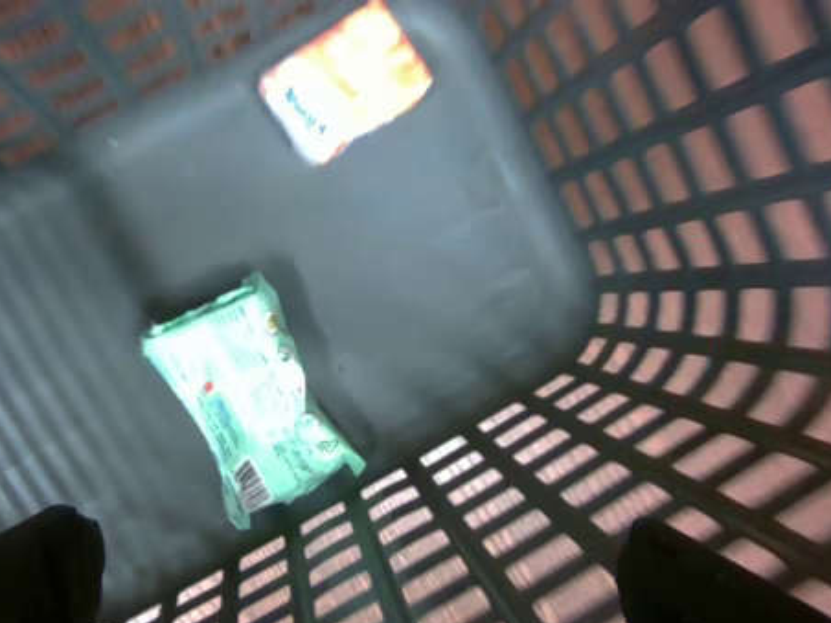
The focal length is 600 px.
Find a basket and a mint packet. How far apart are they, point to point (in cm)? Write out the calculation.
Basket: pixel (653, 274), depth ~ 28.6 cm
Mint packet: pixel (225, 355), depth ~ 28.9 cm
Difference in the image plane ~ 21.0 cm
Depth difference = 28.9 - 28.6 = 0.3 cm
Distance = sqrt(difference in the image plane**2 + depth difference**2) = sqrt(21.0**2 + 0.3**2) = 21.0 cm
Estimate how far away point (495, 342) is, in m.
0.342
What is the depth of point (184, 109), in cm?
31.0
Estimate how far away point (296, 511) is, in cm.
32.8
